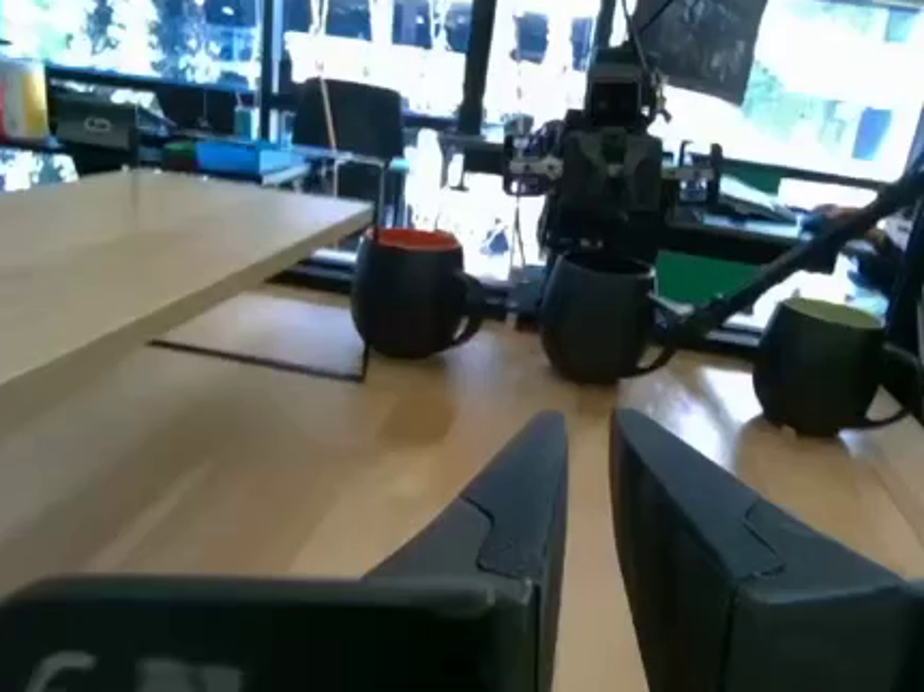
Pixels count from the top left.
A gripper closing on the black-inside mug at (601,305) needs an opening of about 11.1 centimeters.
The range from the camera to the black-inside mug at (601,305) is 59.7 centimeters.
